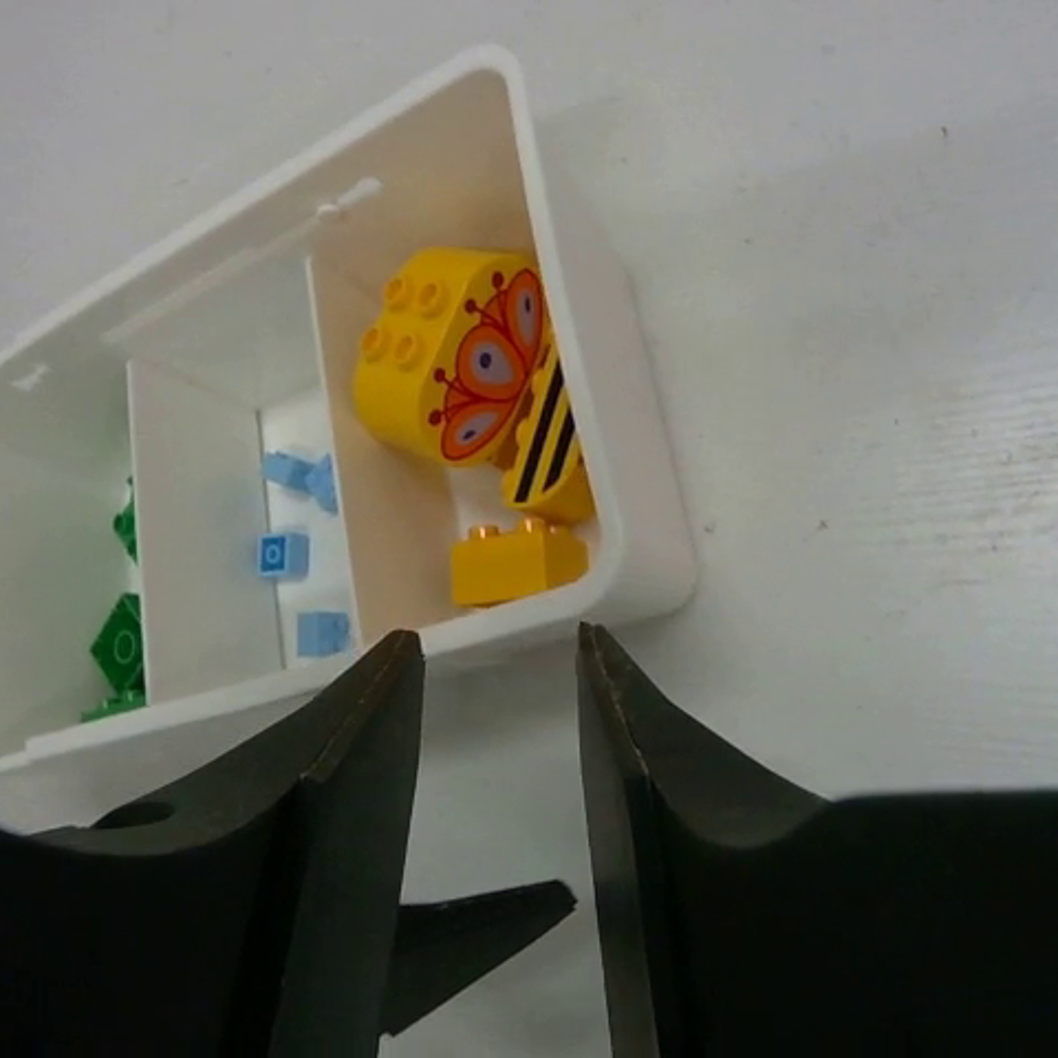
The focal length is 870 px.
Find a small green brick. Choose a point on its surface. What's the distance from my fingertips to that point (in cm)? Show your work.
Where the fingertips would meet: pixel (498, 648), depth ≈ 14.9 cm
Small green brick: pixel (115, 649), depth ≈ 35.5 cm
Forward = object depth - fingertip depth = 35.5 - 14.9 = 20.6 cm
Right of the fingertips ≈ -16.4 cm
Down from the fingertips ≈ 2.7 cm
Distance = √(forward² + right² + down²) = √(20.6² + (-16.4)² + 2.7²) = 26.5 cm
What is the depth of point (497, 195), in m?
0.248
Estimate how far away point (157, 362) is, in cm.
31.2
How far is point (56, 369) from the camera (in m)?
0.306
